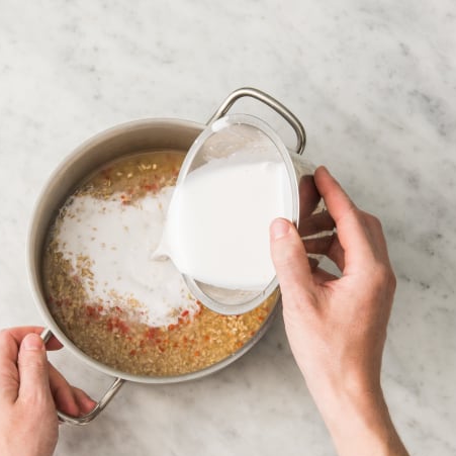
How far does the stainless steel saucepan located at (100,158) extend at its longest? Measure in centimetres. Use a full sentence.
Tip to tip, the stainless steel saucepan located at (100,158) measures about 32.4 cm.
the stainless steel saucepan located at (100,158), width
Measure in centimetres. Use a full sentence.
The real width of the stainless steel saucepan located at (100,158) is roughly 22.5 cm.
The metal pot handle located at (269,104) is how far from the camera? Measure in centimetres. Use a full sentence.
The range from the camera to the metal pot handle located at (269,104) is 85.1 cm.
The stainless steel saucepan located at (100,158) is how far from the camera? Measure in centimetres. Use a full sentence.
The stainless steel saucepan located at (100,158) appears at a camera distance of 93.2 cm.
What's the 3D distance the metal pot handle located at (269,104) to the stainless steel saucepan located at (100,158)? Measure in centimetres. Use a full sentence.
In the real scene, the metal pot handle located at (269,104) and the stainless steel saucepan located at (100,158) are separated by 16.8 cm, point to point.
